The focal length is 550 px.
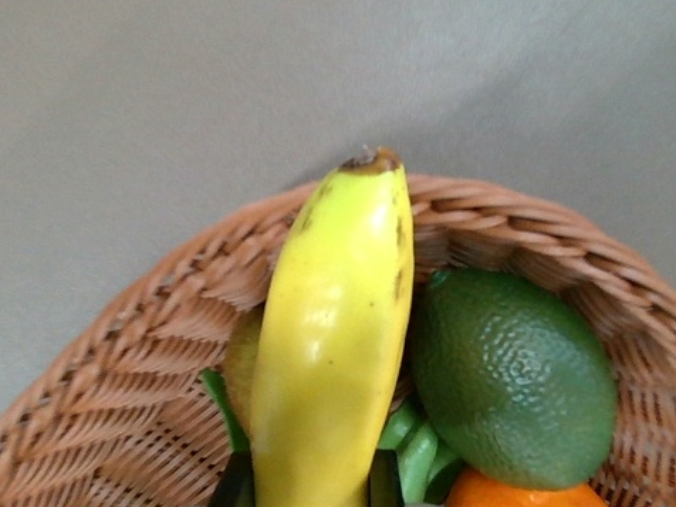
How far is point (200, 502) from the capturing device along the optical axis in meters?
0.248

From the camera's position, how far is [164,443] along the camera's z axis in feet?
0.810

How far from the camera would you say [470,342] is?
17.2cm

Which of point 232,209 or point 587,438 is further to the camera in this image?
point 232,209

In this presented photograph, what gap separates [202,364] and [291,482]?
104 mm

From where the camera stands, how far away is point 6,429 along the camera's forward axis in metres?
0.191

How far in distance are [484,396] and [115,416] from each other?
14.7 centimetres

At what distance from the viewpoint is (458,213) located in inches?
6.68

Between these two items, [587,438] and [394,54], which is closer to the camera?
[587,438]

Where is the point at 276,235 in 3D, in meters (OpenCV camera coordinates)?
(-0.019, -0.006, 0.175)

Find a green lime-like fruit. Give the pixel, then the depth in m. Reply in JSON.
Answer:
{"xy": [517, 375], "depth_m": 0.167}

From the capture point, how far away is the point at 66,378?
0.190 m

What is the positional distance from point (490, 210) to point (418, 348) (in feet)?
0.173

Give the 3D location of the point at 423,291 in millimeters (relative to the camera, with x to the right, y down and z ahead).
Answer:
(31, 14, 195)

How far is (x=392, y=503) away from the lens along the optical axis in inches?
4.95

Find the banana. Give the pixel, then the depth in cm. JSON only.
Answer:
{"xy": [324, 361], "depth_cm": 12.7}

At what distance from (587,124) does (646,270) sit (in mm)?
85

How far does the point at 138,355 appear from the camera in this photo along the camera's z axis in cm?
19.4

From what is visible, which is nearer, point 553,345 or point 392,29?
point 553,345
